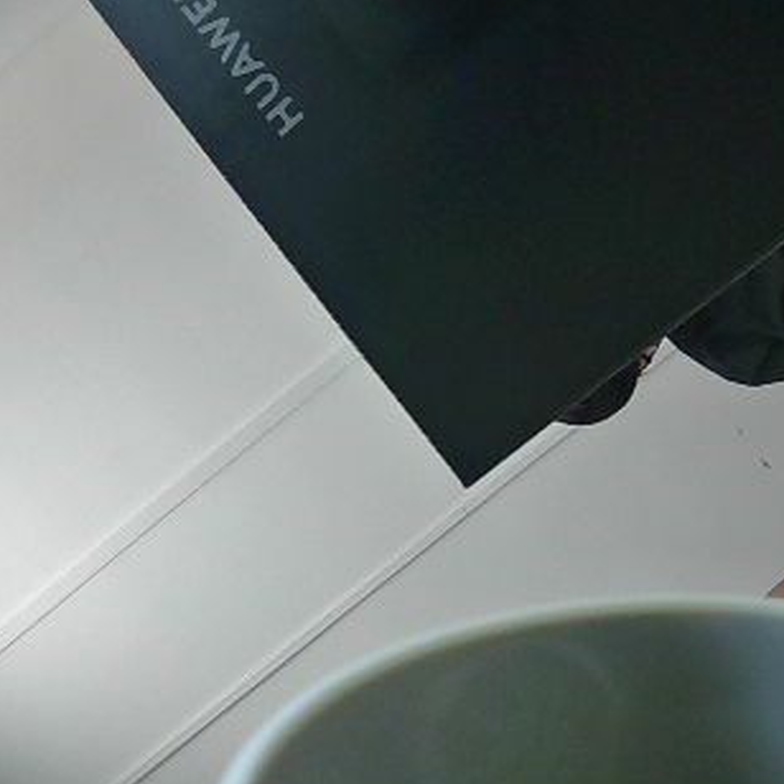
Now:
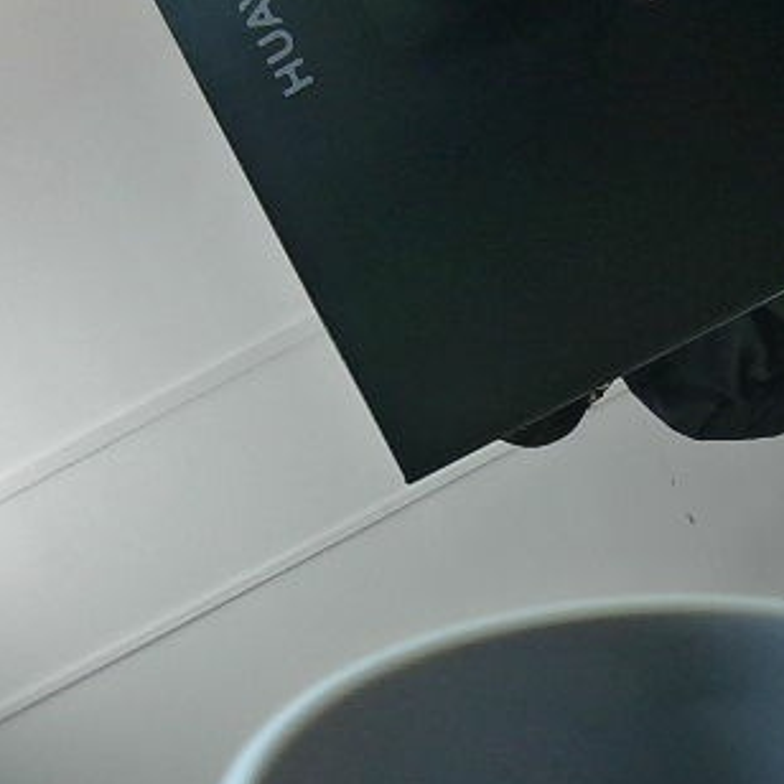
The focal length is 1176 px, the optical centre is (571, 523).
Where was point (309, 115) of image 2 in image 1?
[305, 149]
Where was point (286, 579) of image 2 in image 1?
[380, 595]
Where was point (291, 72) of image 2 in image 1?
[282, 112]
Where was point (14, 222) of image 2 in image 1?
[60, 302]
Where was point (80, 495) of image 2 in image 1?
[171, 550]
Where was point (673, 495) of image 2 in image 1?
[742, 444]
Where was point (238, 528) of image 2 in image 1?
[325, 554]
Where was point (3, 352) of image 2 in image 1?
[74, 427]
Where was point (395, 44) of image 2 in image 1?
[376, 64]
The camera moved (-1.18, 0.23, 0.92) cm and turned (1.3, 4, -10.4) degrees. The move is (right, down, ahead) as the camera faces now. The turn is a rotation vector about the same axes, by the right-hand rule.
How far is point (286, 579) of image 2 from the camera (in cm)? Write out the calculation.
Match in image 1: (380, 595)
Lens distortion: small
With the camera's turn undone = (380, 595) rotated by (-1.3, -4, 10.4) degrees = (282, 579)
Disparity in x = 282 - 286 = -4 px, too small to triangulate
Estimated depth ≈ 264.3 cm
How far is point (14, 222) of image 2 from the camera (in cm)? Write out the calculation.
Match in image 1: (60, 302)
Lens distortion: small
With the camera's turn undone = (60, 302) rotated by (-1.3, -4, 10.4) degrees = (10, 224)
Disparity in x = 10 - 14 = -4 px, too small to triangulate
Estimated depth ≈ 241.3 cm
